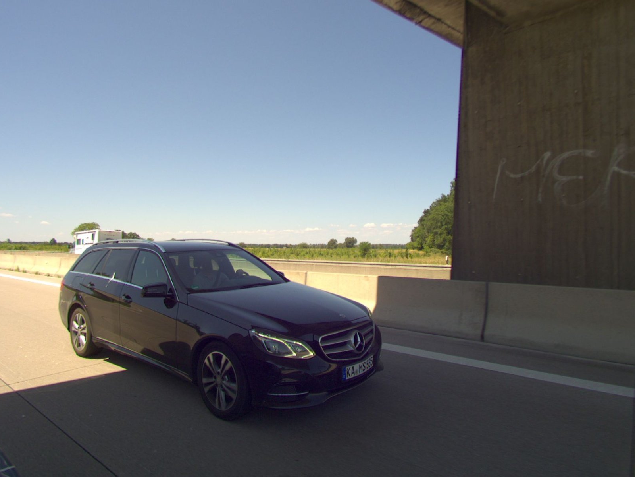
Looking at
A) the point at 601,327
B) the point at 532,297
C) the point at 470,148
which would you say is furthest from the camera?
the point at 470,148

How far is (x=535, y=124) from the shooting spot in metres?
6.49

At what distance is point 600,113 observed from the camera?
5.99m

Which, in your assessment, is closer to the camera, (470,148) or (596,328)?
(596,328)

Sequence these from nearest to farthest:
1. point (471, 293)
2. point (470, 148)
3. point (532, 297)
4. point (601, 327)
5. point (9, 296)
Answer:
1. point (601, 327)
2. point (532, 297)
3. point (471, 293)
4. point (470, 148)
5. point (9, 296)

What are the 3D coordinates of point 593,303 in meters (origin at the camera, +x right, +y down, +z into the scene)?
(3.53, 0.81, 5.38)

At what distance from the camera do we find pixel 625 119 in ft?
19.1

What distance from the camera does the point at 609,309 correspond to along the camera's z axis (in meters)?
5.29

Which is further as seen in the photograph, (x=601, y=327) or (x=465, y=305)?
(x=465, y=305)

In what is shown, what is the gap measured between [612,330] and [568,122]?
298cm

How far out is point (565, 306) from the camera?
556 cm

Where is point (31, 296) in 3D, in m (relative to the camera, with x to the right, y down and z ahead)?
(-8.07, 1.60, 10.62)

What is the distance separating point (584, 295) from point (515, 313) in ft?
2.78

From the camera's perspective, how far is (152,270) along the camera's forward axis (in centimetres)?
661

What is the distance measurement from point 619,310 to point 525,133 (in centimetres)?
288

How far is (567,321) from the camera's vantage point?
18.0 feet

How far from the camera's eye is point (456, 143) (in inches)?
284

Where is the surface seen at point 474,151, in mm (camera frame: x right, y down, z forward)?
(2687, -1460, 7038)

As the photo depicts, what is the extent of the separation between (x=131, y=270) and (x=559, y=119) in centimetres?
712

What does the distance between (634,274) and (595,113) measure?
2.30 m

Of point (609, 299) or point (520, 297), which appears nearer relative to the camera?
point (609, 299)

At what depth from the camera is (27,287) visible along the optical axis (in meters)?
13.0

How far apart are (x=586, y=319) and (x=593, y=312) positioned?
13 cm
